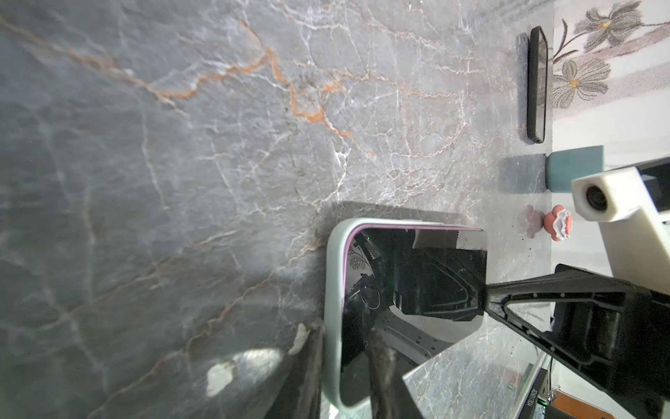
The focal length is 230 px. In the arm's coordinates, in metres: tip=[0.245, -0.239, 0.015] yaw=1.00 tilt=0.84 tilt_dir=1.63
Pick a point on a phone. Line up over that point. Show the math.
Phone: pixel (538, 51)
Going straight down, the gripper lands at: (341, 342)
Offset right in the image ≈ 0.370 m
Offset up in the image ≈ 0.255 m
Image right, in the arm's axes = (cos(yaw), sin(yaw)) = (cos(1.00), sin(1.00)) = (0.540, 0.841)
Image up, in the arm's axes = (-sin(yaw), cos(yaw)) = (-0.841, 0.540)
Move = offset right * image right + offset up * image up = 0.370 * (0.540, 0.841) + 0.255 * (-0.841, 0.540) = (-0.015, 0.449) m
Target = tip + move = (0.245, -0.239) + (-0.015, 0.449) = (0.230, 0.210) m
Length of the move = sqrt((-0.015)^2 + 0.449^2) = 0.449 m
Already lined up (within 0.02 m)? 0.449 >= 0.02, so no
